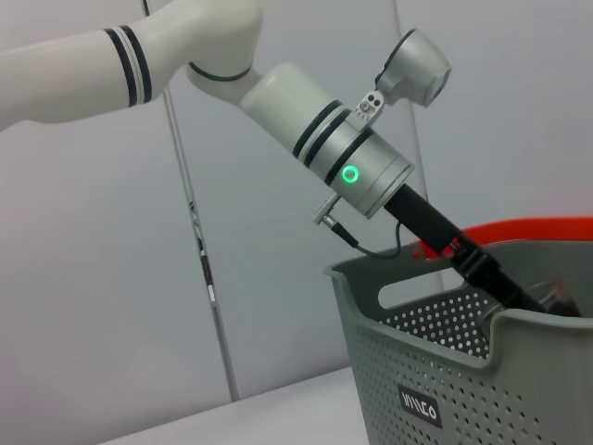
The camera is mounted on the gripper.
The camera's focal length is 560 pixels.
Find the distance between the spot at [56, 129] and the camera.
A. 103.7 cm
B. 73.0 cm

B

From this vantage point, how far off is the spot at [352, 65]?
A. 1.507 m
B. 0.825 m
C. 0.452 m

B

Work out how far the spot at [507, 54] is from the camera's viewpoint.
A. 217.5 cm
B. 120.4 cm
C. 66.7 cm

C

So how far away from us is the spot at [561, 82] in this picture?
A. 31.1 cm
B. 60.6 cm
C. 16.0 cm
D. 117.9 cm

B

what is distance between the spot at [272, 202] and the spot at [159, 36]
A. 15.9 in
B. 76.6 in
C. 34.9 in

A

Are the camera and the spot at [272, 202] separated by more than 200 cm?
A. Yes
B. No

B

